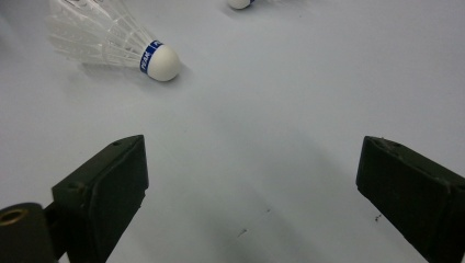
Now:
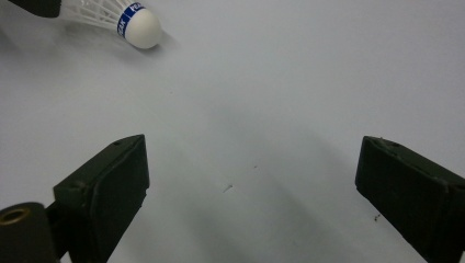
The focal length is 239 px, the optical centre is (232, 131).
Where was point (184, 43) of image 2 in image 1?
[202, 74]
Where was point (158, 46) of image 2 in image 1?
[177, 78]
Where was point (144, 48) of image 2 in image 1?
[164, 80]
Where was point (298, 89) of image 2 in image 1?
[313, 123]
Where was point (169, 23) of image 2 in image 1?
[186, 54]
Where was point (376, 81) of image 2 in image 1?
[388, 115]
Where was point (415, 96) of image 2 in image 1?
[426, 131]
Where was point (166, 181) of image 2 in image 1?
[188, 216]
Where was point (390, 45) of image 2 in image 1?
[401, 78]
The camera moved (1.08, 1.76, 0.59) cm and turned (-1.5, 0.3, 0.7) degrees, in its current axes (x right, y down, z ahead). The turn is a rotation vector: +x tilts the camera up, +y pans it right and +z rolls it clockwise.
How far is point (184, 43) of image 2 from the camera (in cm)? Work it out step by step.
In image 1: (202, 74)
Lens distortion: small
Without the rotation = (202, 74) rotated by (1.5, -0.3, -0.7) degrees = (200, 68)
Disparity in y = 68 - 43 = 25 px
Pixels from centre = 68 - 131 = -63 px
Depth = (focal length × move down - pixels from centre × move ahead) / disparity = (239 × 1.76 - (-63) × 0.59) / 25 = (420.64 - (-37.17)) / 25 = 457.81 / 25 = 18.3 cm
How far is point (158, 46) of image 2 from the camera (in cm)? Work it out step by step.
In image 1: (177, 78)
Lens distortion: small
Without the rotation = (177, 78) rotated by (1.5, -0.3, -0.7) degrees = (175, 72)
Disparity in y = 72 - 46 = 26 px
Pixels from centre = 72 - 131 = -59 px
Depth = (focal length × move down - pixels from centre × move ahead) / disparity = (239 × 1.76 - (-59) × 0.59) / 26 = (420.64 - (-34.81)) / 26 = 455.45 / 26 = 17.5 cm
